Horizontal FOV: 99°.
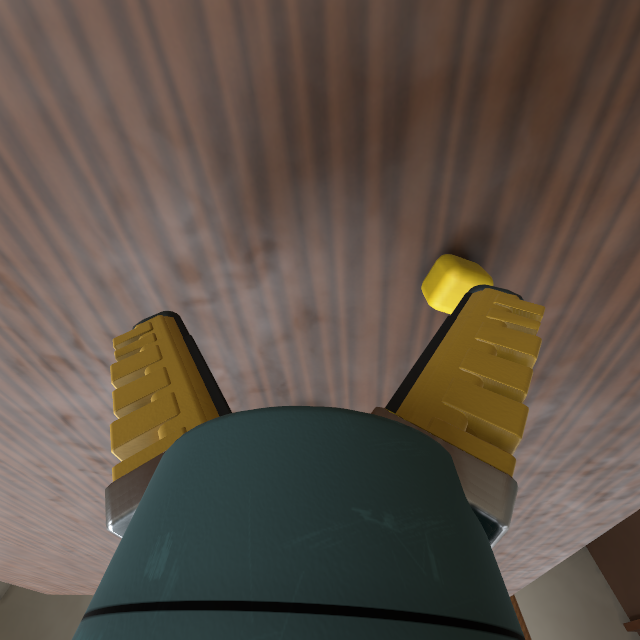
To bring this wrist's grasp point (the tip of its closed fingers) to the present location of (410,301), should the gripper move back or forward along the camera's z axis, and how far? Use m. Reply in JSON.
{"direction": "forward", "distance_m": 0.047}

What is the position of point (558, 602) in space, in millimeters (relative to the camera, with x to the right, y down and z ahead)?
(1920, 2274, 2204)

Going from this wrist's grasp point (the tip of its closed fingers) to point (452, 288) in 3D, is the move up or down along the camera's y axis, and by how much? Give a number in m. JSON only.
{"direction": "up", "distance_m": 0.019}

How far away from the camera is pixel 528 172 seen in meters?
0.123

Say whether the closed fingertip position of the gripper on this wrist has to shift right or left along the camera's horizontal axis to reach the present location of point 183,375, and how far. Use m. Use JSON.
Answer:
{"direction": "left", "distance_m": 0.040}

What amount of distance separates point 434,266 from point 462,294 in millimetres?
21

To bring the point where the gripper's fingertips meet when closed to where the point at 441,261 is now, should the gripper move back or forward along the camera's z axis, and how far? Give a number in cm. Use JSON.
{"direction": "forward", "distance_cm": 2.2}

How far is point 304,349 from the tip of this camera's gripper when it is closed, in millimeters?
76

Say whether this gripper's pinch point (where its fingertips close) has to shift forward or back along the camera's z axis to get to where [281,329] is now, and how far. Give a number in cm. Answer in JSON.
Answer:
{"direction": "forward", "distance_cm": 6.3}

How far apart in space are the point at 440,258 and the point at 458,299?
0.077 ft

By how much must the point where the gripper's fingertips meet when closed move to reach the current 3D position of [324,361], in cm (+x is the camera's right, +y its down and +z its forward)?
(0.3, 2.7, 8.0)

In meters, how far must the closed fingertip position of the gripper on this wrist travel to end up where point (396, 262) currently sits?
0.064

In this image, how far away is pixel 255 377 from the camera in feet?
0.691

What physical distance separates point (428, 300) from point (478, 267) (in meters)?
0.029

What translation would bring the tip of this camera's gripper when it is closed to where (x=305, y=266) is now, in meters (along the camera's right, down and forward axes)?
(-0.008, -0.033, 0.035)

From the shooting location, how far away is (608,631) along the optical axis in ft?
6.758

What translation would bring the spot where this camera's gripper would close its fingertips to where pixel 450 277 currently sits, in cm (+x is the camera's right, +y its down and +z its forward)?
(6.3, -2.4, 1.3)

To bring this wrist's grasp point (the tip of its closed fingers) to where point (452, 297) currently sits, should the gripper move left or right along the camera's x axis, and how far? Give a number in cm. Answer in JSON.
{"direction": "right", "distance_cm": 6.6}

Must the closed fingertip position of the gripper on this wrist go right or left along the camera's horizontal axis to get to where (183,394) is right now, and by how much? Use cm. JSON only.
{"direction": "left", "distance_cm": 3.7}

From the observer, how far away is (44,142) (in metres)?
0.121
